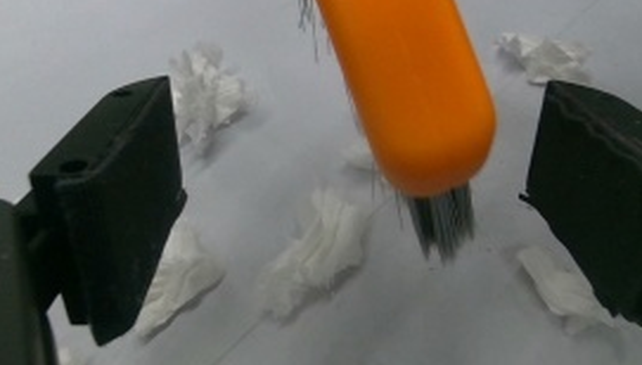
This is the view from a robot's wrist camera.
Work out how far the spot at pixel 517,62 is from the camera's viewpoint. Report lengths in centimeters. ~28.1 centimeters.
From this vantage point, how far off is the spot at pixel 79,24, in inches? ~11.6 inches.
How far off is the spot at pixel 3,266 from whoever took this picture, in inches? ~2.5 inches.
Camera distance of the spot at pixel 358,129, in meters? ~0.248 meters.
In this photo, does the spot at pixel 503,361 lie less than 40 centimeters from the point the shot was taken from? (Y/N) Y.
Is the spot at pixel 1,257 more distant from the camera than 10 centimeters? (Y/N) N.
